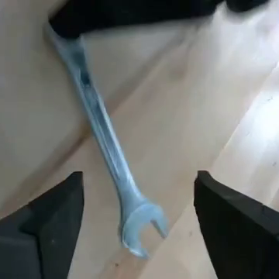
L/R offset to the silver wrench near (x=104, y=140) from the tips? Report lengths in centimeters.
1.8 cm to the left
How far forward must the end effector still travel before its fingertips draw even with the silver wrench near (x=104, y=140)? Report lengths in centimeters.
approximately 4.6 cm
